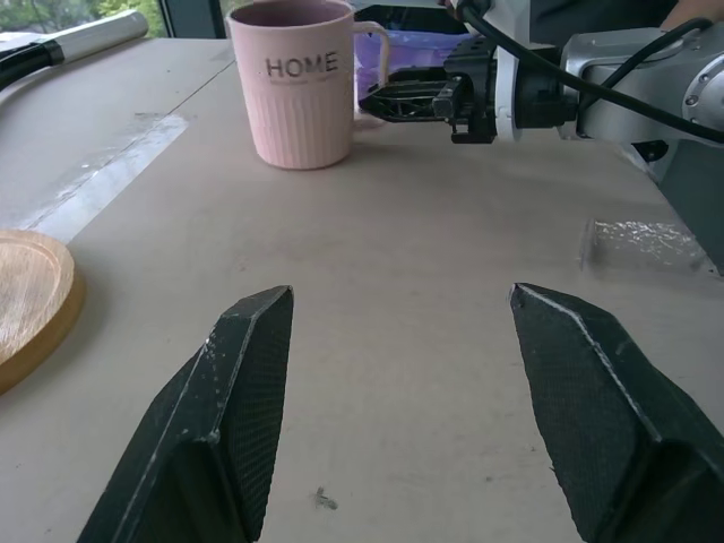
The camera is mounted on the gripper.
Next, the distance between the surface at (410, 95) and the surface at (390, 105). Roughly is fine.
about 0.02 metres
Is the surface at (347, 34) less than 0.4 metres out from the lens?
yes
Which is at less depth: the surface at (344, 389) or the surface at (410, 95)?
the surface at (344, 389)
Any idea how far the surface at (49, 493) is from the surface at (347, 34)? Roughly is fine.
about 0.30 metres
What is the range offset of the surface at (390, 105) behind the surface at (49, 493)? Roughly is fine.
about 0.17 metres
Which of the two, the surface at (444, 425) or the surface at (558, 420), is further from the camera?
the surface at (444, 425)
Find the real distance, not the image one, between the surface at (344, 389) and the surface at (558, 420). Roughly is fine.
about 0.13 metres
